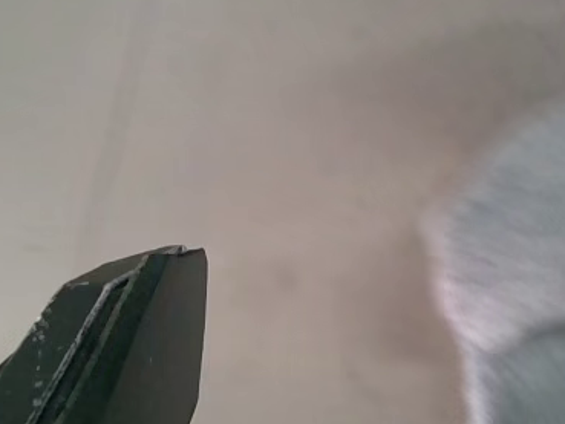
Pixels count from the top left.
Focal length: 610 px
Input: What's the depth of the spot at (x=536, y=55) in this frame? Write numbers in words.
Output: nineteen centimetres
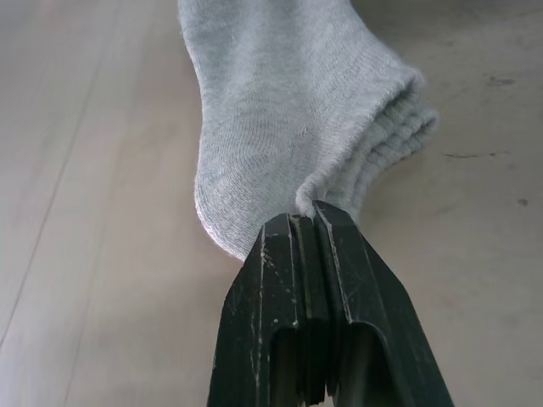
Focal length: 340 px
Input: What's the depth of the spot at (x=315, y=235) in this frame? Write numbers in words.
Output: eight centimetres
